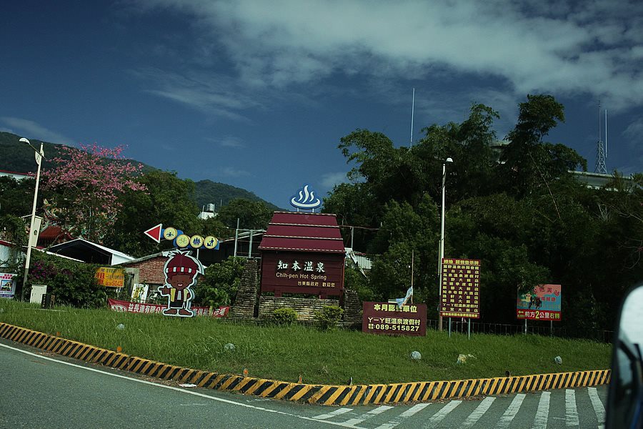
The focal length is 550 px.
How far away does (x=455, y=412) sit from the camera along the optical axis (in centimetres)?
1013

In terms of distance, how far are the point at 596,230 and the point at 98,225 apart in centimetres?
3487

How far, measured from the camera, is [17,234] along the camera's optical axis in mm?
29312

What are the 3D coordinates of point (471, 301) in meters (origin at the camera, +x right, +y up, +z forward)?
(5.29, -3.05, 19.28)

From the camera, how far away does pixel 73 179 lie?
40.7m

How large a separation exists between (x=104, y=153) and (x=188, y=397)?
37453 mm

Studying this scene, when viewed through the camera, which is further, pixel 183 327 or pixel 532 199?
pixel 532 199

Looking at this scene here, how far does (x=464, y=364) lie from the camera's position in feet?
47.5

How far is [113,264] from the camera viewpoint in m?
34.8

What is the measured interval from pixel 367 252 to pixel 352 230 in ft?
6.64

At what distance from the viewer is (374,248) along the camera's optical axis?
3706 cm

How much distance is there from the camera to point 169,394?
9703mm

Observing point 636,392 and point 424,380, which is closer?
point 636,392

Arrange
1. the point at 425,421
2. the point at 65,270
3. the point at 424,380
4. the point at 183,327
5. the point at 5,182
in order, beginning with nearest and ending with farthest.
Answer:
the point at 425,421
the point at 424,380
the point at 183,327
the point at 65,270
the point at 5,182

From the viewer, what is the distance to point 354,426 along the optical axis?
27.3ft

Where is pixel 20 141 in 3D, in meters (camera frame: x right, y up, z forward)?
(-13.47, 3.24, 24.52)

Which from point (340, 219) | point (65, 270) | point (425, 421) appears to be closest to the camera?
point (425, 421)

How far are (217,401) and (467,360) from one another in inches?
310

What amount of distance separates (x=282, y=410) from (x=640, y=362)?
27.3 feet

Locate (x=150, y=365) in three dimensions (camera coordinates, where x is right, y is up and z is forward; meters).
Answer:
(-3.74, -3.30, 11.98)

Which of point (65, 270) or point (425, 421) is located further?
point (65, 270)

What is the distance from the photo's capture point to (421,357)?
48.5 ft

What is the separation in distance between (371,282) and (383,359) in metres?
13.6
